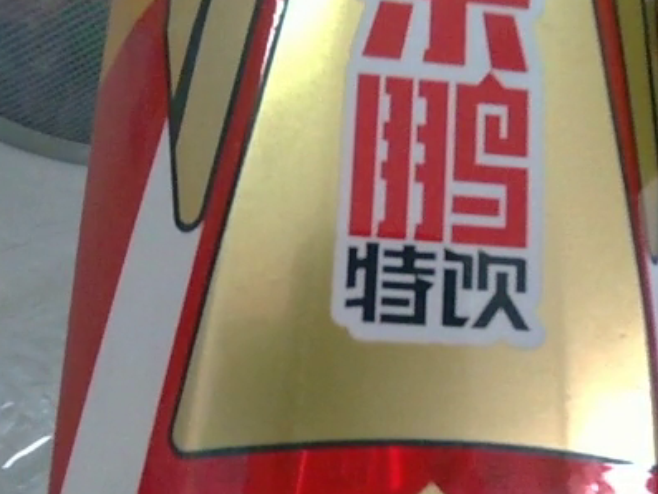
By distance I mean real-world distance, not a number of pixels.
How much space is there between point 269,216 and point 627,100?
3.3 cm

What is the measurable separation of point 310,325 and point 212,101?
0.069 feet

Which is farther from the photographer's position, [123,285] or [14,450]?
[14,450]

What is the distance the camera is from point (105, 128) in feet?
0.210

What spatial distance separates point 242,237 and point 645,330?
35mm

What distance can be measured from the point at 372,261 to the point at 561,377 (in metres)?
0.018

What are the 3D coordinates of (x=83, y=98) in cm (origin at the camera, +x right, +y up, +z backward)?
(-11.4, 6.9, -31.6)

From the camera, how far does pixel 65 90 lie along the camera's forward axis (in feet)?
1.019

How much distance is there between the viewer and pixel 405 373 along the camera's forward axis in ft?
0.169

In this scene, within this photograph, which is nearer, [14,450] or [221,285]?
[221,285]

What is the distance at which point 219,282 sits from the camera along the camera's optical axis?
5.4 centimetres

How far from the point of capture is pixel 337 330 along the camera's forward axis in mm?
52

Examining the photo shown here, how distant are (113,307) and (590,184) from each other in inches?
1.68

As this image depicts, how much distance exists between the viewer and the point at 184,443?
2.02 inches

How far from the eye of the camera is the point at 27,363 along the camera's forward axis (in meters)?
0.282

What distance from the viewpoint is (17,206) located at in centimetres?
32.2

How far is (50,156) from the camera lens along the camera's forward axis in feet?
1.131

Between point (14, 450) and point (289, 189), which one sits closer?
point (289, 189)

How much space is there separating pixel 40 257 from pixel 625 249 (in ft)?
0.998

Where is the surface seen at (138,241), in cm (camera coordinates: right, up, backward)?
(-1.6, 0.0, -5.7)

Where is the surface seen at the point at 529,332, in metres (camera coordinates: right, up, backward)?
(0.016, -0.007, -0.052)
